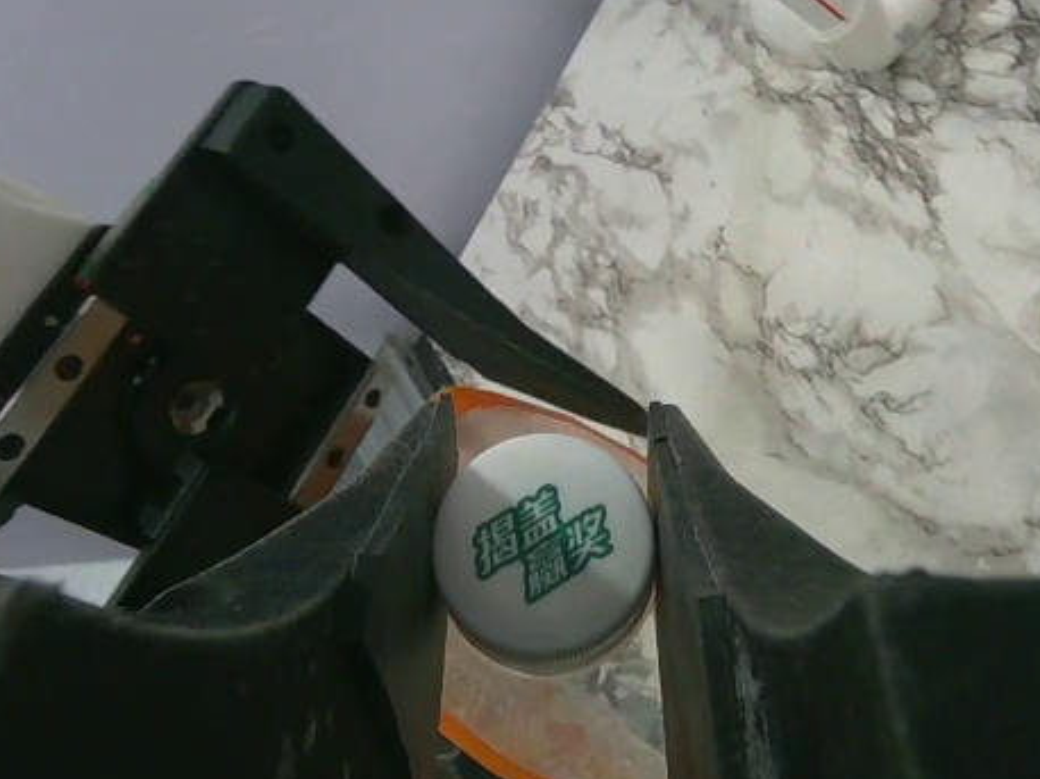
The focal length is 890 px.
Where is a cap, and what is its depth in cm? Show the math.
Location: (541, 530)
Endpoints: (543, 434), (543, 673)
Size in the image = 673 - 434 = 239 px
Real size ~ 3.2 cm
Distance from the camera = focal length * real size / size in the image = 890 * 3.2 / 239 = 11.9 cm
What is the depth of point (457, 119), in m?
0.72
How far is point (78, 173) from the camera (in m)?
0.61
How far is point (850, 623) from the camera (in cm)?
4.0
